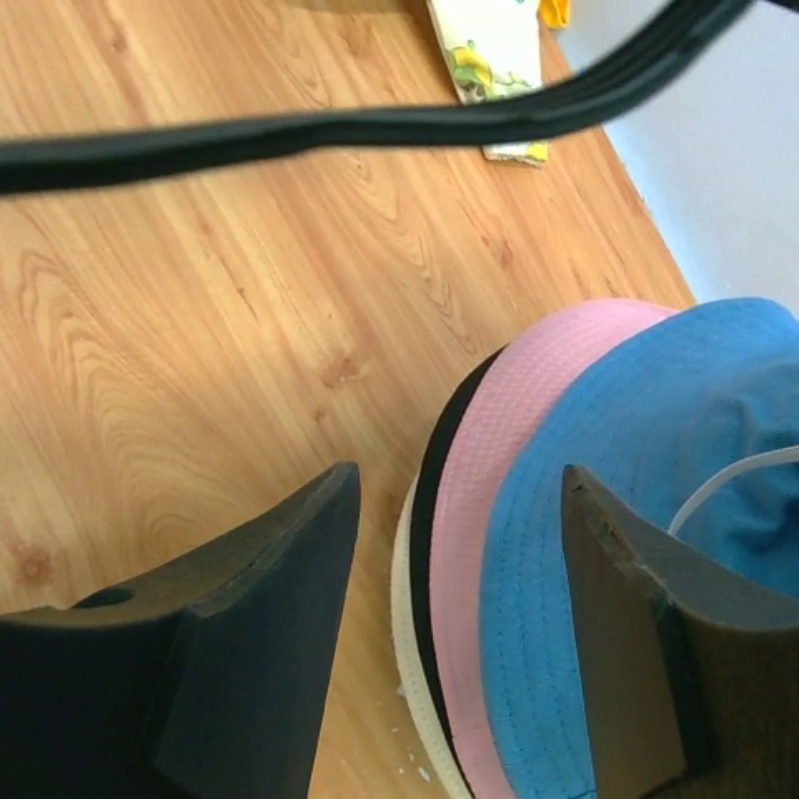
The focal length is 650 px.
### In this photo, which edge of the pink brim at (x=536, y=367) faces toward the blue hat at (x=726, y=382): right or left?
Right

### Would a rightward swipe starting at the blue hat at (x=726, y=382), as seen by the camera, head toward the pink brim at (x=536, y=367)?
No

